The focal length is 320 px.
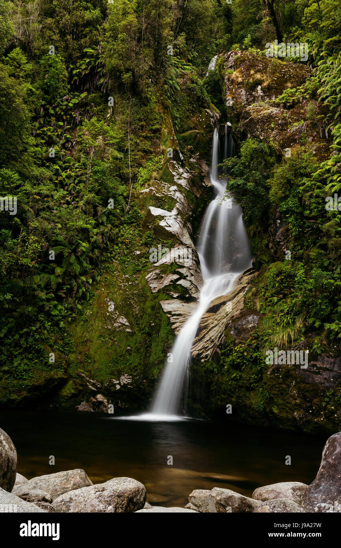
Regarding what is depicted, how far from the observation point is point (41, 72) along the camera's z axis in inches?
750

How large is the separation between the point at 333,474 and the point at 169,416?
787 cm

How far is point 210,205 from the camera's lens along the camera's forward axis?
1873 cm

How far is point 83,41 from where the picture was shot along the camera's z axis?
20.1 metres

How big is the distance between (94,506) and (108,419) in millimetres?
7348

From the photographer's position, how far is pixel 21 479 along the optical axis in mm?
5492

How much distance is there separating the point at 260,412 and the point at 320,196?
23.4 ft

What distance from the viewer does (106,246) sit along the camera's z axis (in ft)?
50.4

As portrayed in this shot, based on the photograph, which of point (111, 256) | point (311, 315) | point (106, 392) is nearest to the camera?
point (311, 315)

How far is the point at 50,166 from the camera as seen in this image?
54.7ft

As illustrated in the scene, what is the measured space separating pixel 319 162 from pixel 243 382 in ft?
26.8

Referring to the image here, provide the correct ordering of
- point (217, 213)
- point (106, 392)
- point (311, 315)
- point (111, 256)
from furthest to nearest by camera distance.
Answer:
point (217, 213) → point (111, 256) → point (106, 392) → point (311, 315)

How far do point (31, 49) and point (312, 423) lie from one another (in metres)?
23.8

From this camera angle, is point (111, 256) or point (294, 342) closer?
point (294, 342)

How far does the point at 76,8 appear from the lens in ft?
66.3

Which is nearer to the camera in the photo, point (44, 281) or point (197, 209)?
point (44, 281)

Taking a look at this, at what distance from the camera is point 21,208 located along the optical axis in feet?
44.5

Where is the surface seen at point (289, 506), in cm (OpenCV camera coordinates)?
(156, 305, 424)

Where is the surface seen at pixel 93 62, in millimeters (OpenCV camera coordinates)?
(-4680, -12843, 19625)

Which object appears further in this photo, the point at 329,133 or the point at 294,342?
the point at 329,133

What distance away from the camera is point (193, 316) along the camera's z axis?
13.4m

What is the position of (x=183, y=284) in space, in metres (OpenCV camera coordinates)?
(0.57, 0.48, 14.36)

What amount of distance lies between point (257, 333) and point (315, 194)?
4.97 metres
